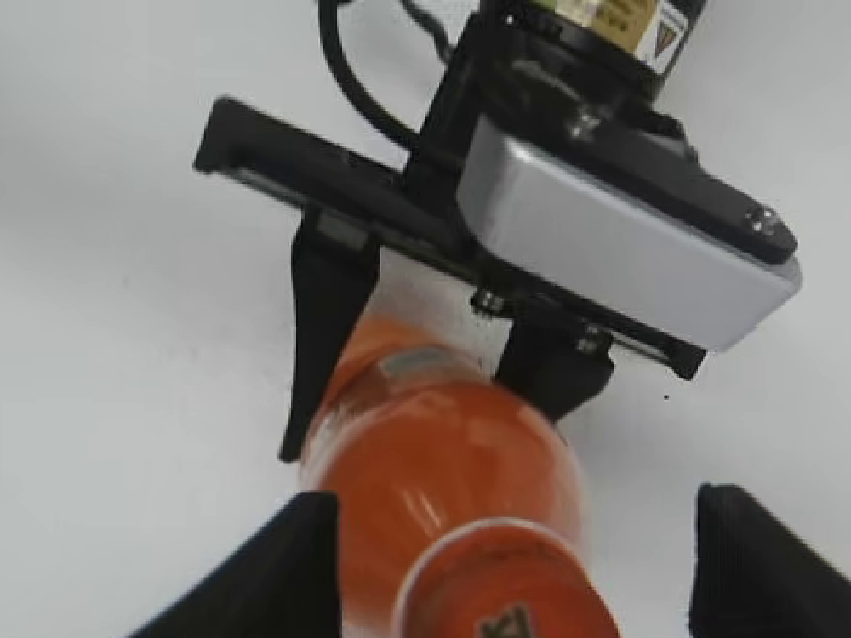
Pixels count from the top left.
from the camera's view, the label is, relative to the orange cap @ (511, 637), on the right.
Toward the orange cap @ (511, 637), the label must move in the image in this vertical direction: down.
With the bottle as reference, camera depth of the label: farther.
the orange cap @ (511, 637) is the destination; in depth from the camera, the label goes closer
